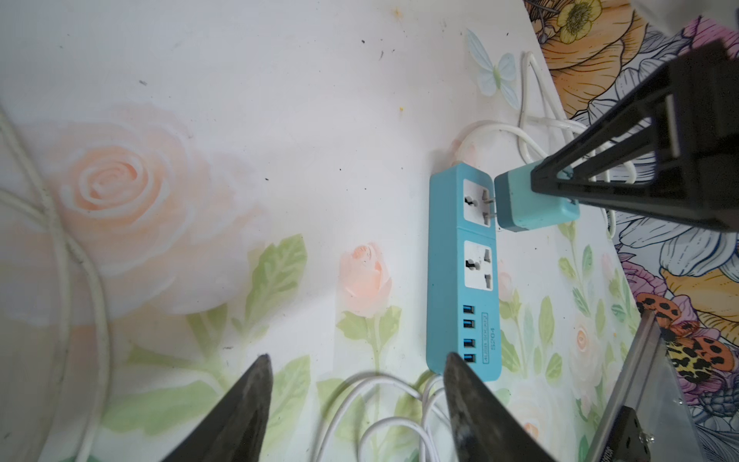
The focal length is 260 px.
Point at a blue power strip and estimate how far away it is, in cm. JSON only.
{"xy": [463, 308], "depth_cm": 19.5}
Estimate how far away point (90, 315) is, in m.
0.12
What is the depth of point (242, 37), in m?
0.18
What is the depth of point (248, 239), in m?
0.16
